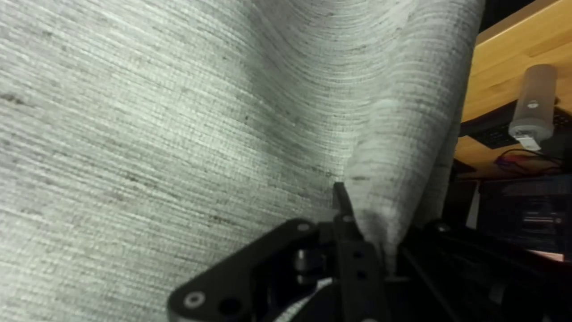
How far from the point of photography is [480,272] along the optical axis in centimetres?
10.7

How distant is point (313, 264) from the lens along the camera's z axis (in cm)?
12.2

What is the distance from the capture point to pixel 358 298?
0.078 m

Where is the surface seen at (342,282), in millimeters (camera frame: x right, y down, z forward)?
(14, 31, 85)

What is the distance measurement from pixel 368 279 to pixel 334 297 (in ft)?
0.035

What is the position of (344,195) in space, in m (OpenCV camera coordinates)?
(0.025, 0.015, 0.146)

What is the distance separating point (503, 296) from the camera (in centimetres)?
10.2

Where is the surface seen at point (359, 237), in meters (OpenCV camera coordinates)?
(0.025, 0.026, 0.115)

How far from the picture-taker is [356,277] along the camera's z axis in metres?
0.088

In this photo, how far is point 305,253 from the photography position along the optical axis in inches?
4.61

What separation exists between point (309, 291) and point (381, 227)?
0.035 metres

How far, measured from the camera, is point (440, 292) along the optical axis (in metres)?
0.081

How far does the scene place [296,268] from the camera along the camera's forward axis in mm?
120

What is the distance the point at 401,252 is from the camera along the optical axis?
101mm
